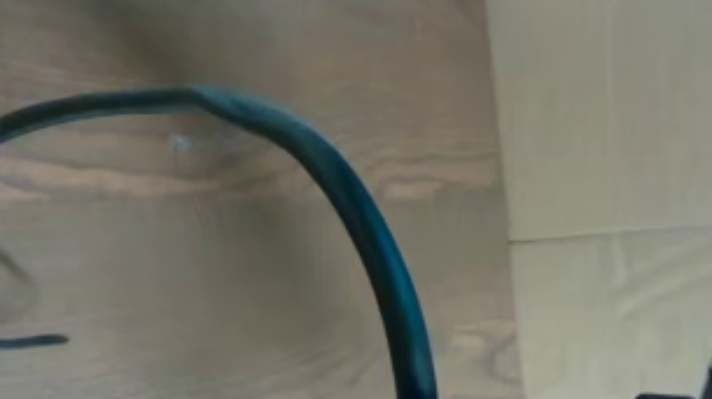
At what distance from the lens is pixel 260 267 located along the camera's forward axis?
65.1 cm

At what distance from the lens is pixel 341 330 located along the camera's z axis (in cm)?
72.4

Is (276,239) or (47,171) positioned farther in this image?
(276,239)

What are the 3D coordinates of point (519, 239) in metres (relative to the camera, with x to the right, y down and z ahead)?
(0.219, 0.053, 0.999)

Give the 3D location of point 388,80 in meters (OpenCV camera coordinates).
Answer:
(0.037, -0.130, 0.830)

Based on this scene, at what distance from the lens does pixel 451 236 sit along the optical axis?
2.945 ft

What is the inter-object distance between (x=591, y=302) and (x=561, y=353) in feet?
0.266

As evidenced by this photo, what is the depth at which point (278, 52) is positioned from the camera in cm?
69.6

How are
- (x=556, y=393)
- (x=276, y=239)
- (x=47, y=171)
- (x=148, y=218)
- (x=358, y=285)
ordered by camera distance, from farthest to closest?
(x=556, y=393), (x=358, y=285), (x=276, y=239), (x=148, y=218), (x=47, y=171)

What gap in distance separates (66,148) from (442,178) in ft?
1.546

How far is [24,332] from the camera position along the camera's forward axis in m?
0.489

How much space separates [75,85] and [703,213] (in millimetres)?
682

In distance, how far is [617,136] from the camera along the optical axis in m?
0.915

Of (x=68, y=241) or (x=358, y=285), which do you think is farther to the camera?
(x=358, y=285)

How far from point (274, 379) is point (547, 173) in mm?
491

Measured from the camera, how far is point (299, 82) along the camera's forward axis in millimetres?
715

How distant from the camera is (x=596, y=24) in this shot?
0.929m

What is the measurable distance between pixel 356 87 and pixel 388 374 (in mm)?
295

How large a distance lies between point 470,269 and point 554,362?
0.180m

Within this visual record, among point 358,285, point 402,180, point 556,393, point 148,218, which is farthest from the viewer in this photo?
point 556,393

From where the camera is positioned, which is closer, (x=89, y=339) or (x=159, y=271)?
(x=89, y=339)

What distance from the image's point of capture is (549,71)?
969 millimetres

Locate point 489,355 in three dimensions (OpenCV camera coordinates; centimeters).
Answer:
(16.8, 19.6, 93.8)
